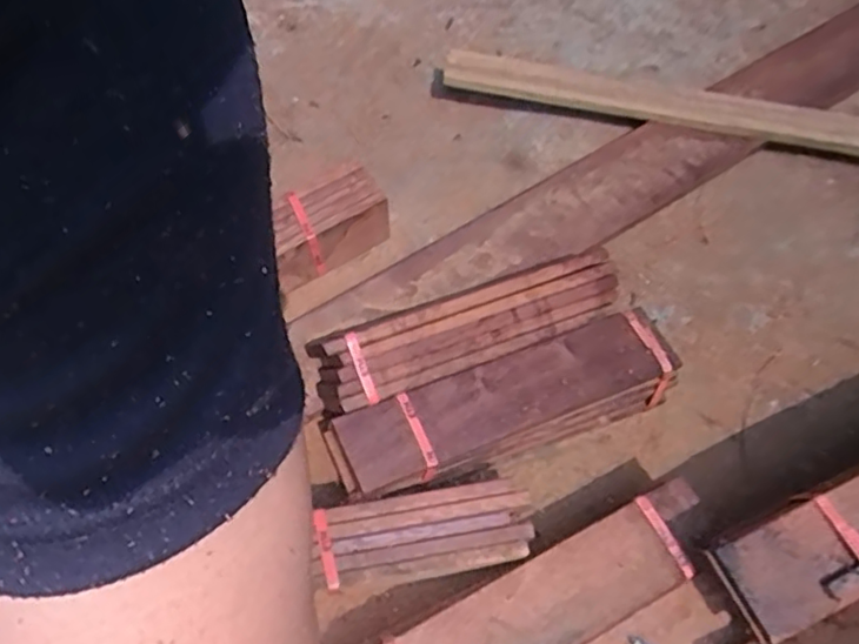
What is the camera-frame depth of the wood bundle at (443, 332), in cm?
63.2
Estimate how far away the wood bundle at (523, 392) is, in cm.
62.8
